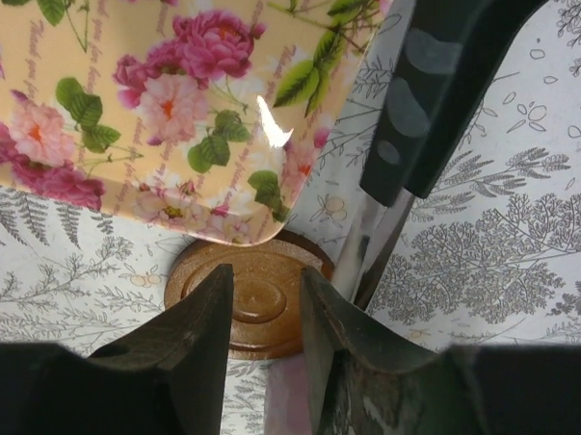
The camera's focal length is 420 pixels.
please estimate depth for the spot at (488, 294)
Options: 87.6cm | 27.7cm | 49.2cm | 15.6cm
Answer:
27.7cm
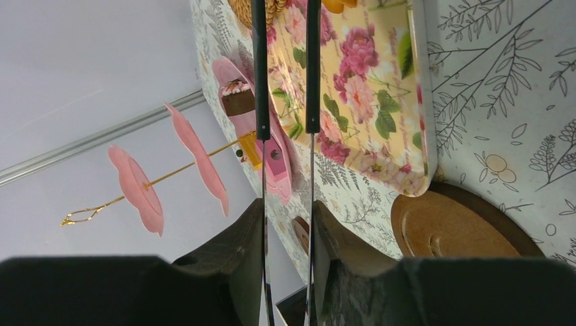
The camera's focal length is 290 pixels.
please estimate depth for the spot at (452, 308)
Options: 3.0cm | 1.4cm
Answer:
3.0cm
